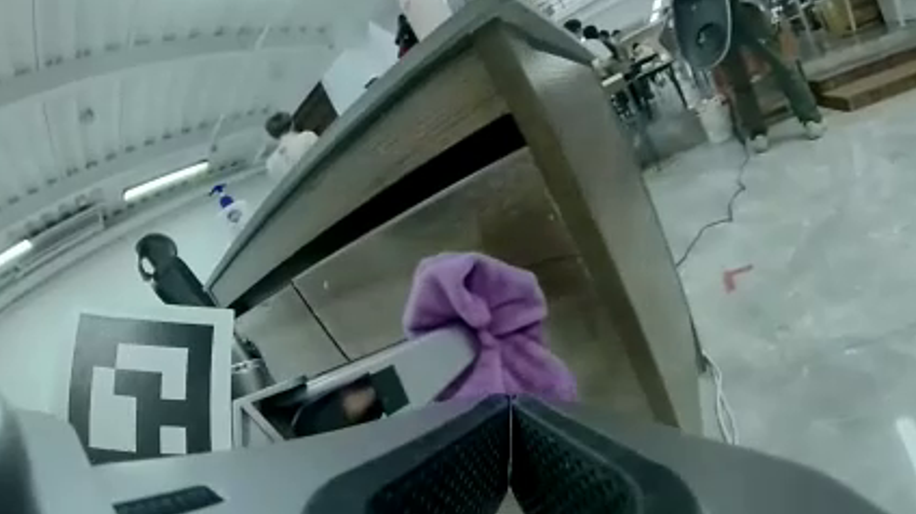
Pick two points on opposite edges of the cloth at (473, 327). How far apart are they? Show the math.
True span ≈ 8.6 cm
Edges: (402, 327), (543, 327)
Span in pixels = 543 − 402 = 141 px
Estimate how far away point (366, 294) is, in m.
0.323
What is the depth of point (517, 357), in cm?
19.6
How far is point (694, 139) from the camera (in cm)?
239.6
